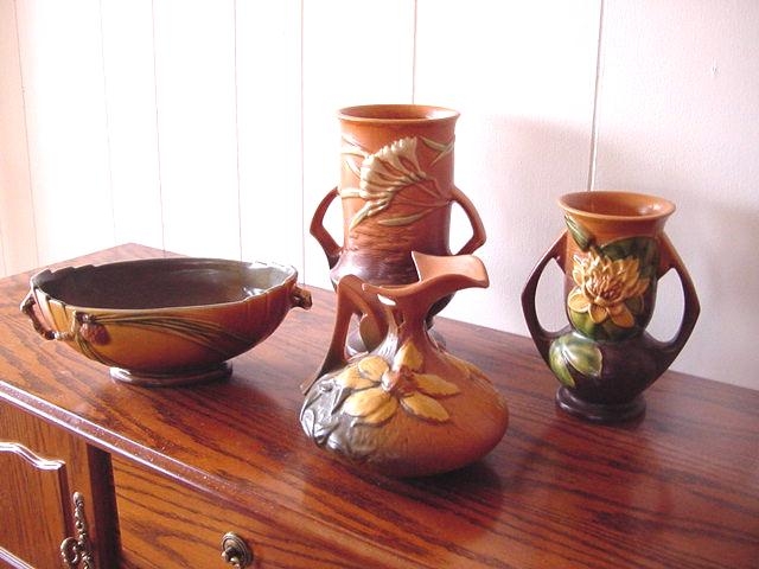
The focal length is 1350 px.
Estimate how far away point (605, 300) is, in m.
1.238
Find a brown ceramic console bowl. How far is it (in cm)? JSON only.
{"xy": [164, 314], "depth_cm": 129.2}
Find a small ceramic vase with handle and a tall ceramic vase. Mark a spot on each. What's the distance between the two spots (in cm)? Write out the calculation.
Small ceramic vase with handle: at (610, 302), depth ≈ 123.9 cm
Tall ceramic vase: at (394, 192), depth ≈ 132.8 cm
Difference in the image plane ≈ 22.5 cm
Depth difference = 132.8 − 123.9 = 8.9 cm
Total distance = √(difference in the image plane² + depth difference²) = √(22.5² + 8.9²) = 24.2 cm
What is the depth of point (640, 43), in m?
1.393
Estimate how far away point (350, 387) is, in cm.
117.8
